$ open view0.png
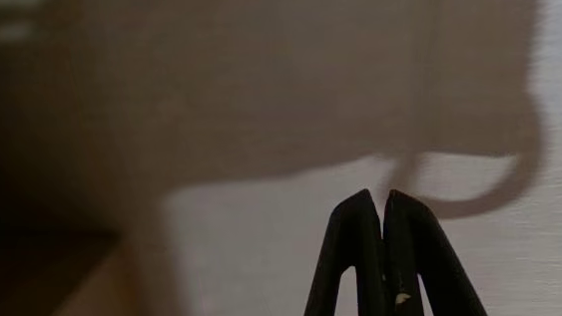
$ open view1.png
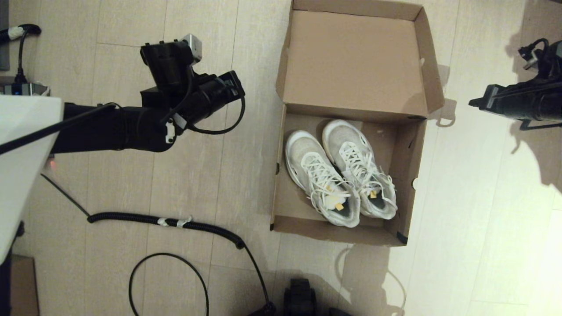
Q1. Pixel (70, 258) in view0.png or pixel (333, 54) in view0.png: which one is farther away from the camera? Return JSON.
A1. {"value": "pixel (70, 258) in view0.png"}

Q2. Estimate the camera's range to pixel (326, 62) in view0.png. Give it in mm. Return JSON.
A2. {"value_mm": 203}

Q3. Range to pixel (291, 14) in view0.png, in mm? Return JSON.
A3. {"value_mm": 200}

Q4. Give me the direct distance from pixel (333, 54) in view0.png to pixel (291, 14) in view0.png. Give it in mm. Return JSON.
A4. {"value_mm": 17}

